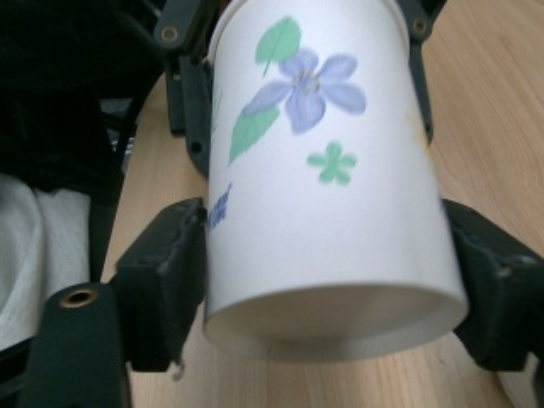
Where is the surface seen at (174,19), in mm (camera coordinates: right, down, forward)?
(-32, -60, 121)

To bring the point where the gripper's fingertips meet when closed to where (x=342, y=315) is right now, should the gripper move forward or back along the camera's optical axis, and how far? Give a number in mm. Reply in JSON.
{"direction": "back", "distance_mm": 38}

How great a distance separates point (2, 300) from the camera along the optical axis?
0.261 meters

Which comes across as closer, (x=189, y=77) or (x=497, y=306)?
(x=497, y=306)

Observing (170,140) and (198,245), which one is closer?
(198,245)

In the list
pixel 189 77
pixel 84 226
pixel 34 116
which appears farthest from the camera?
pixel 34 116

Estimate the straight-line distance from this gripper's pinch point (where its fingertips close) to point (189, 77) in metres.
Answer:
0.060

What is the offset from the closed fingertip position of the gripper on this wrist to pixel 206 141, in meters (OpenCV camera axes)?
(-0.033, -0.026, 0.005)

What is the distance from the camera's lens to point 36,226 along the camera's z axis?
0.971 feet

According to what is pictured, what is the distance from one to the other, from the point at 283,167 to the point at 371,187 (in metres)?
0.018

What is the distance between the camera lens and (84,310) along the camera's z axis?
0.066 meters

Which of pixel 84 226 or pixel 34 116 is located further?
pixel 34 116

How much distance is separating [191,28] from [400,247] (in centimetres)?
9.5

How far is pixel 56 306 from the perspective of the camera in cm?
6.7

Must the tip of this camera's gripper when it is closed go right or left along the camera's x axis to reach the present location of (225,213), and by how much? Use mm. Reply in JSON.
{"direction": "left", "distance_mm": 22}

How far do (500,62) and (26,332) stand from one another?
405 millimetres

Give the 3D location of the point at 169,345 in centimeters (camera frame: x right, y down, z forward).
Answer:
(-2.0, 2.8, 7.2)

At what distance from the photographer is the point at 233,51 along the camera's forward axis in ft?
0.308

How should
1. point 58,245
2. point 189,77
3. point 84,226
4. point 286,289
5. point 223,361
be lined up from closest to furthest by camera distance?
point 286,289, point 189,77, point 223,361, point 58,245, point 84,226

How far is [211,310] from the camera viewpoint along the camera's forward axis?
7.5cm

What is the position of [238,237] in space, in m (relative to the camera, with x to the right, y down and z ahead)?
(-0.007, 0.007, 0.074)

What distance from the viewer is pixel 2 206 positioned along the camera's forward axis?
323mm

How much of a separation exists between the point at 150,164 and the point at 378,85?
10.85 inches

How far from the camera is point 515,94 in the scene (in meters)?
0.280

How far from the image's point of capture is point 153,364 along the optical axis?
0.074 meters

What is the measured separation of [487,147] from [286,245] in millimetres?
246

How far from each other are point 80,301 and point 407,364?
170mm
